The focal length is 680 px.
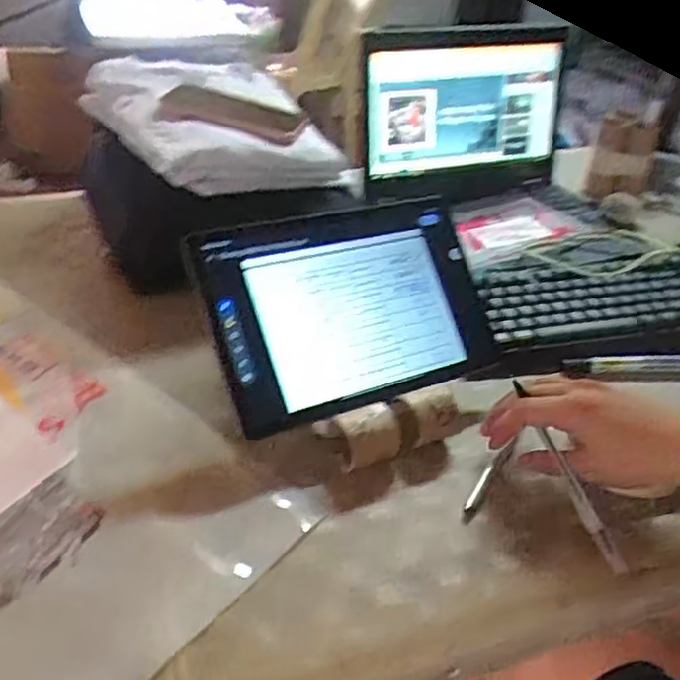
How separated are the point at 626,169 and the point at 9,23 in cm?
225.5

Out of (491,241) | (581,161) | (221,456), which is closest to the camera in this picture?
(221,456)

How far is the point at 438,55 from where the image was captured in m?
0.860

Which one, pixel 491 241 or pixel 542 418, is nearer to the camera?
pixel 542 418

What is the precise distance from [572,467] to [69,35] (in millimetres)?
2483

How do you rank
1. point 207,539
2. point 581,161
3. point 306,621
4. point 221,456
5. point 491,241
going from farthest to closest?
point 581,161 > point 491,241 > point 221,456 > point 207,539 > point 306,621

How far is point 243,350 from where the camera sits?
51.3 centimetres

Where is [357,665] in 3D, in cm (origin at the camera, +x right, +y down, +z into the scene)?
(1.0, 19.1, 39.8)

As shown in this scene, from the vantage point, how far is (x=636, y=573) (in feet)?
1.506

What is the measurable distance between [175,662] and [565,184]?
884 millimetres

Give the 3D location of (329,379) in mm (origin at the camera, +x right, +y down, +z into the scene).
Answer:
(-8, 31, 535)

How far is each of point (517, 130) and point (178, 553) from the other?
755mm

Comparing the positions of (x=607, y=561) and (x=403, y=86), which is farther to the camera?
(x=403, y=86)

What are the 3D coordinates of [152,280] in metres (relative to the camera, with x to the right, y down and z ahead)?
(-0.212, -0.068, 0.769)

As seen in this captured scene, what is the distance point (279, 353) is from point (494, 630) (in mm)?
247

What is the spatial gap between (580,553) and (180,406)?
1.071 ft

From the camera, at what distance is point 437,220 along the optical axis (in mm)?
627

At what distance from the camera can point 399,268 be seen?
23.28 inches

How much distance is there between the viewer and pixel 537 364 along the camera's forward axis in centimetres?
64.3

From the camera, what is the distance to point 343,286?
0.563m

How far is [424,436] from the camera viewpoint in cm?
54.1

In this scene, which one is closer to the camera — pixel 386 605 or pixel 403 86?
pixel 386 605

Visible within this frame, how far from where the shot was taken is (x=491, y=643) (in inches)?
16.49
